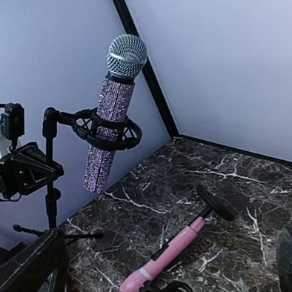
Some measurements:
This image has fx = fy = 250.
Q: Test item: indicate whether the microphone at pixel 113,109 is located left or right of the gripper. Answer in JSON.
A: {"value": "left"}
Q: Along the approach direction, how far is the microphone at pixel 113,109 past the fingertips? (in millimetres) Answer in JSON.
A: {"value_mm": 226}
